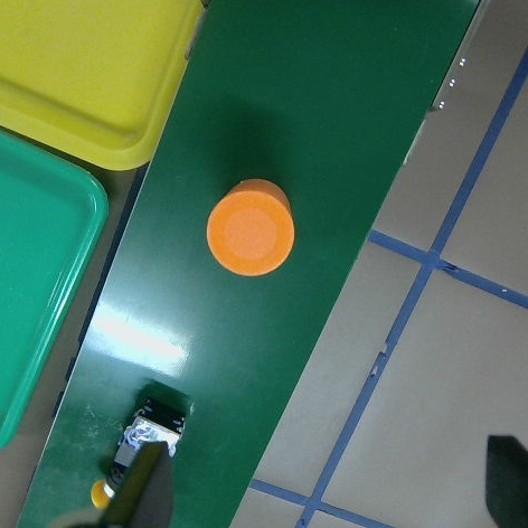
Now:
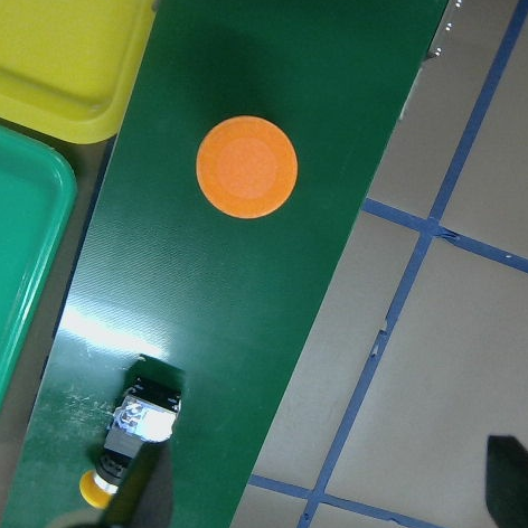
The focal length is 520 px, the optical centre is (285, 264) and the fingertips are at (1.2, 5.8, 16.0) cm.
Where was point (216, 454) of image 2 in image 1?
[215, 472]
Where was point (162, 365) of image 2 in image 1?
[170, 390]
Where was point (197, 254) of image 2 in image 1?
[205, 298]
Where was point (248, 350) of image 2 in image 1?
[248, 381]
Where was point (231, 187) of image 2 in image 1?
[235, 249]
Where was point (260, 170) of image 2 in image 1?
[261, 236]
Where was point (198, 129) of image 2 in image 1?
[213, 185]
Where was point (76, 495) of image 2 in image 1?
[87, 501]
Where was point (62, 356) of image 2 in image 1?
[81, 376]
